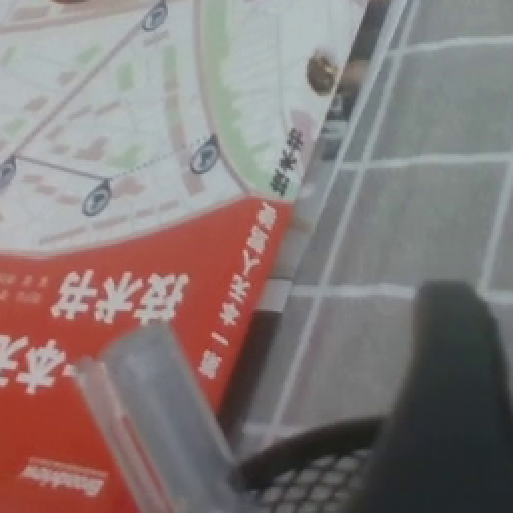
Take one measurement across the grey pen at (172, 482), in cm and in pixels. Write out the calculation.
Real size ≈ 1.4 cm
Opposite edges: (136, 501), (231, 453)
Size in pixels = √((231 - 136)² + (501 - 453)²) = 106 px
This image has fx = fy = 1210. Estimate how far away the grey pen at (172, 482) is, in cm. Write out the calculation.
Distance = focal length · real size / size in pixels = 1210 · 1.4 / 106 = 16.0 cm
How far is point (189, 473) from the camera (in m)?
0.146
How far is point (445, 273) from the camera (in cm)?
29.8
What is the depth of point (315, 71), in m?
0.345
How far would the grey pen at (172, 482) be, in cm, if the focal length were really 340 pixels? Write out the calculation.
Distance = focal length · real size / size in pixels = 340 · 1.4 / 106 = 4.5 cm
